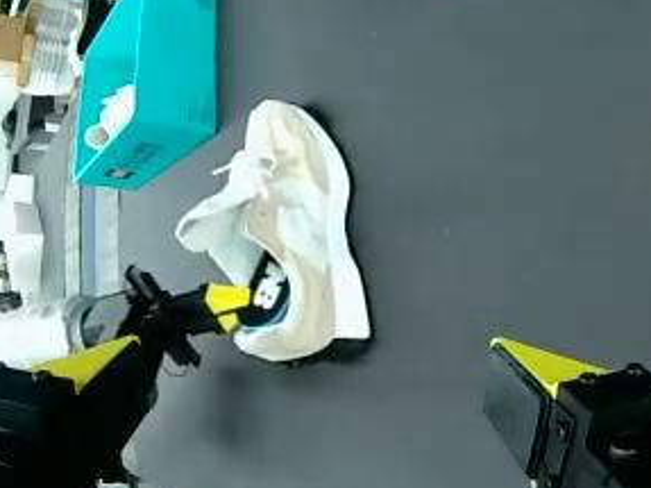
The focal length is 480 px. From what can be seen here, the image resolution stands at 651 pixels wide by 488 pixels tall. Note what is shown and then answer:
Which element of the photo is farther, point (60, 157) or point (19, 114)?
point (19, 114)

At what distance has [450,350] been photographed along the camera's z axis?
0.40 m

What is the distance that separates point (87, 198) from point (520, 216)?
132.9 cm

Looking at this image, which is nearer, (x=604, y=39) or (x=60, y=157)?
(x=604, y=39)

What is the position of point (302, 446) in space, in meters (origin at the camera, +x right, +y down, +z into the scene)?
(-0.026, 0.245, 0.539)

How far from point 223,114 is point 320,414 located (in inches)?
17.64

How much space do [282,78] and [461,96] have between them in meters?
0.27

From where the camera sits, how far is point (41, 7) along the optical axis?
239.8 cm

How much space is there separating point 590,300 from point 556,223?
0.06 metres

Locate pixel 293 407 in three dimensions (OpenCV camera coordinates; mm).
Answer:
(-37, 198, 550)

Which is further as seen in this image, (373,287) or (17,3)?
(17,3)

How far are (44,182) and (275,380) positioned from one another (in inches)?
76.30

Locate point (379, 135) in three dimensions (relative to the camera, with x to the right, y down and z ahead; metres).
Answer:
(0.054, -0.107, 0.460)

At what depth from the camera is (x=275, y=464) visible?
1.891 feet

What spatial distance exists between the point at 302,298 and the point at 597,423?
37.7cm

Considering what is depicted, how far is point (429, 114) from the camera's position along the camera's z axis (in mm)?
415

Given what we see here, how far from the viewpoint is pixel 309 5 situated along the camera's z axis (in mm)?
544

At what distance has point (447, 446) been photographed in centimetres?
39.3

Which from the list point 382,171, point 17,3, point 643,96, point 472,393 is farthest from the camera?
point 17,3

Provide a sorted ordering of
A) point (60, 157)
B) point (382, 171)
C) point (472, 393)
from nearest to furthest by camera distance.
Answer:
point (472, 393) → point (382, 171) → point (60, 157)

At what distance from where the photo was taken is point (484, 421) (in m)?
0.37

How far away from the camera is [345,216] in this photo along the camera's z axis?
0.49 meters

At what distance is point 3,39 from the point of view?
2227 millimetres
